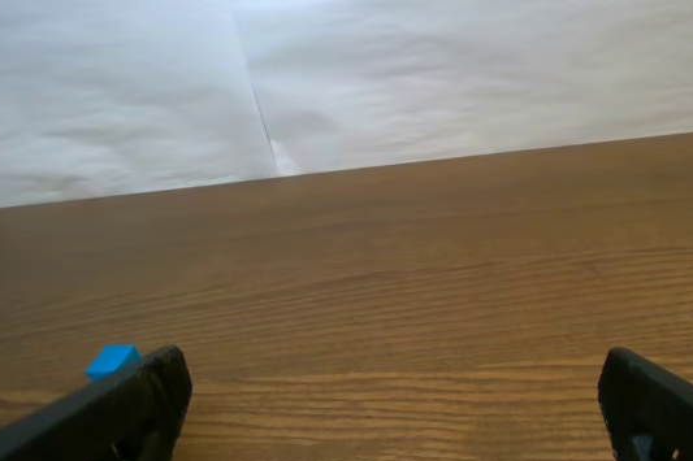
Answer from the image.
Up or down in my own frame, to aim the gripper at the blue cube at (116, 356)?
down

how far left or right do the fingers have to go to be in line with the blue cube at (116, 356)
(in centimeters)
left: 22.2 cm

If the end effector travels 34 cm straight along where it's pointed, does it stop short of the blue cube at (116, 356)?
no

